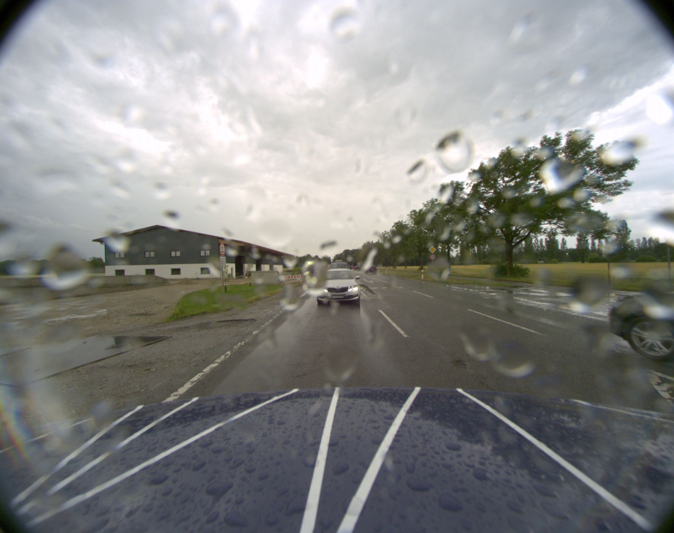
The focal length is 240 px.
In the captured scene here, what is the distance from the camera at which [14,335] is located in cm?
857

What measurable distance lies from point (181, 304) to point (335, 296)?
10655 millimetres

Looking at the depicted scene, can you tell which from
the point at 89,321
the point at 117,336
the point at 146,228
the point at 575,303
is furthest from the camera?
the point at 146,228

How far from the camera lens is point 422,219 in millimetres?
38104

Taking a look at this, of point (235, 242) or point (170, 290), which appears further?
point (235, 242)

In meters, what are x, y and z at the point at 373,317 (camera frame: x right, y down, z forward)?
(1.10, 1.52, 7.41)

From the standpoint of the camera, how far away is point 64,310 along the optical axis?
45.7 feet

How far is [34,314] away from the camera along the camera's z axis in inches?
501

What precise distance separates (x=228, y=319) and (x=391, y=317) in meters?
5.66

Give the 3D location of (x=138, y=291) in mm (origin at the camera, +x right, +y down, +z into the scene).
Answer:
(-20013, 2264, 23663)

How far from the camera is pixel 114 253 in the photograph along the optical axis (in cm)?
4603

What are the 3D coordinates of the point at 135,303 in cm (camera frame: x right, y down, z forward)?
(-1357, 232, 1582)

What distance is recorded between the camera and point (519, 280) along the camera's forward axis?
2075 centimetres

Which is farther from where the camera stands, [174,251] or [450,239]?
[174,251]

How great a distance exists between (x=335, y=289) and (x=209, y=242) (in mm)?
45036

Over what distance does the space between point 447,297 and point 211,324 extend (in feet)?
33.2

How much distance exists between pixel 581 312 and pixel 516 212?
16037 millimetres

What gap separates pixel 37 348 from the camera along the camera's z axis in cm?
673

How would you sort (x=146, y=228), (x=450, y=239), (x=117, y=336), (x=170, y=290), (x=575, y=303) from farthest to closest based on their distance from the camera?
(x=146, y=228) > (x=450, y=239) > (x=170, y=290) > (x=575, y=303) > (x=117, y=336)

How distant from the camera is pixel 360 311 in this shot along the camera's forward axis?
8.62m

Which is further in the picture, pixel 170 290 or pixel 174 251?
pixel 174 251

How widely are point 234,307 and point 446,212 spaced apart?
74.8 ft

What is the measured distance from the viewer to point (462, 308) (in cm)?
864
